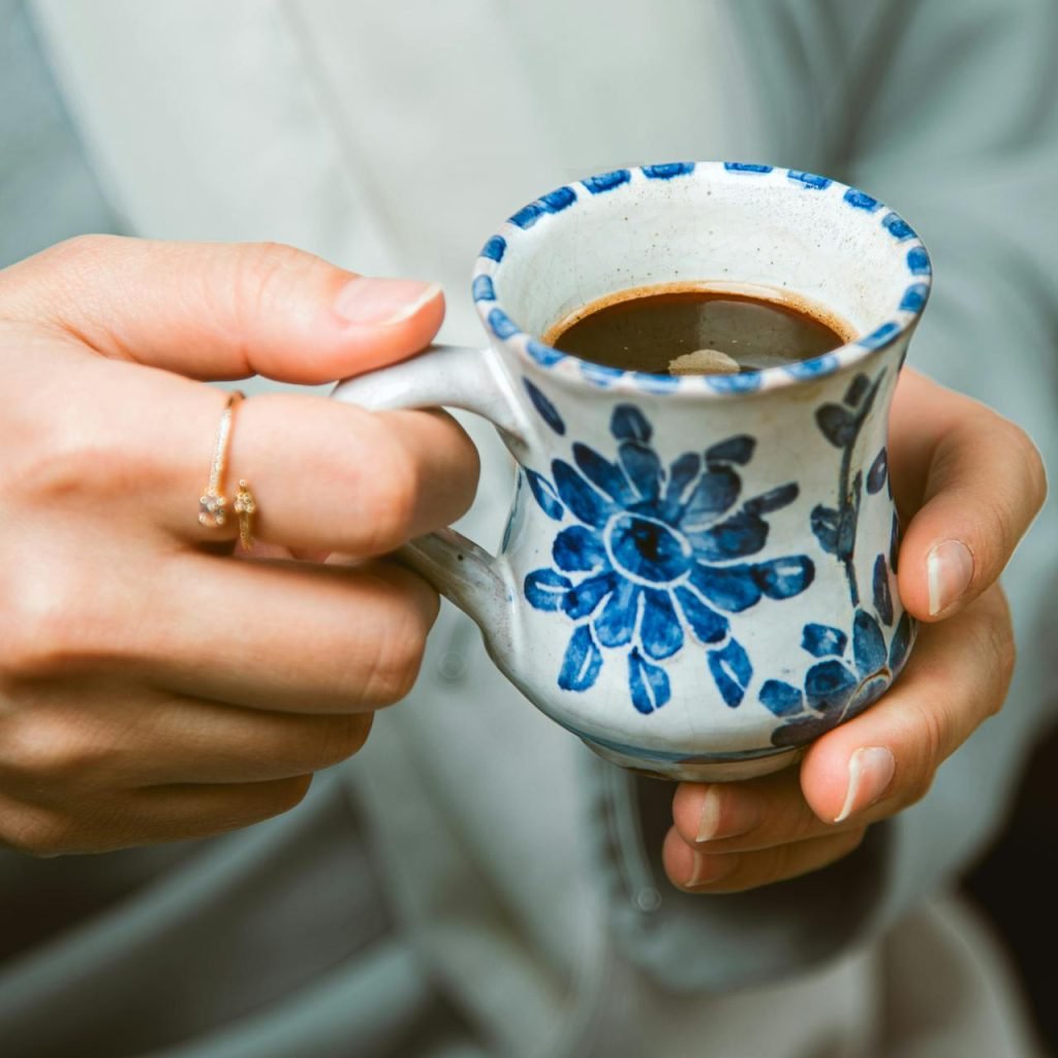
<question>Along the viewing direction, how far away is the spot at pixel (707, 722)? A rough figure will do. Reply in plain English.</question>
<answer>The camera is separated from the spot at pixel (707, 722) by 26cm.</answer>
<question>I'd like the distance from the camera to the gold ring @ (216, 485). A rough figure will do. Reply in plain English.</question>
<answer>The distance between the lens and the gold ring @ (216, 485) is 25cm.</answer>
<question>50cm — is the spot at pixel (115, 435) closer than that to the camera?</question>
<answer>yes</answer>
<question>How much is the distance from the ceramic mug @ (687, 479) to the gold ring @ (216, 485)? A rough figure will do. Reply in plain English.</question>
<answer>A string stretched from the ceramic mug @ (687, 479) to the gold ring @ (216, 485) would measure 6cm.</answer>
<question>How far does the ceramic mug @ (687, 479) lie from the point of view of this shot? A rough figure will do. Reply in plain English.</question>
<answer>In camera coordinates, the ceramic mug @ (687, 479) has a depth of 24cm.</answer>
